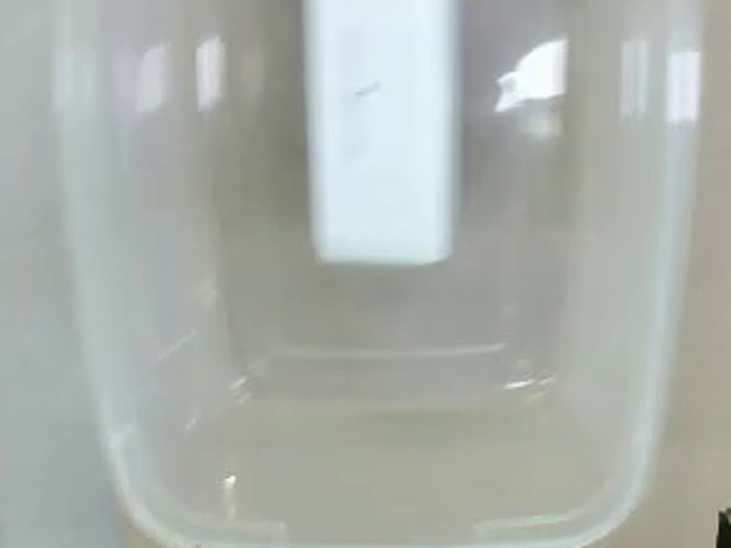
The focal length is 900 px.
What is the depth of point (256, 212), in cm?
40.5
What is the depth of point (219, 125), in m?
0.39
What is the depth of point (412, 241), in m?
0.34
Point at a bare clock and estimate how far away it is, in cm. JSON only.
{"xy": [385, 78], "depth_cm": 32.0}
